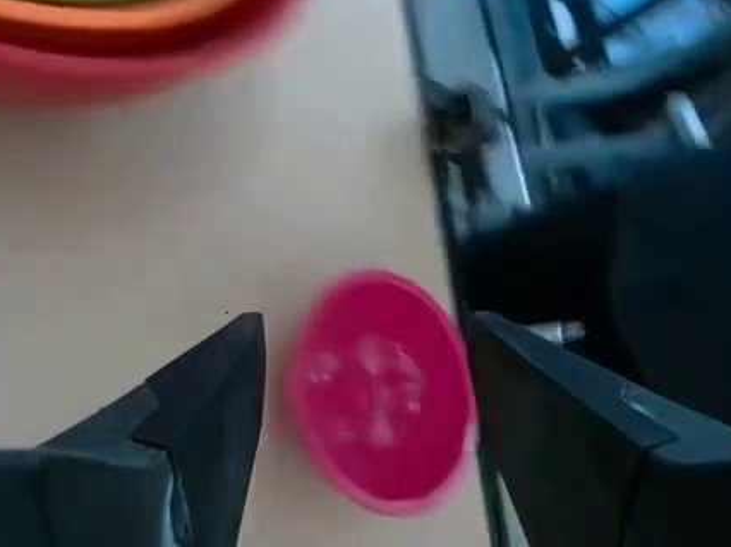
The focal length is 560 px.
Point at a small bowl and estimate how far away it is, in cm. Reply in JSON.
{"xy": [381, 402], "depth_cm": 30.9}
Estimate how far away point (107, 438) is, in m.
0.061
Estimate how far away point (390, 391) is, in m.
0.313
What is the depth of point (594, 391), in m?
0.072
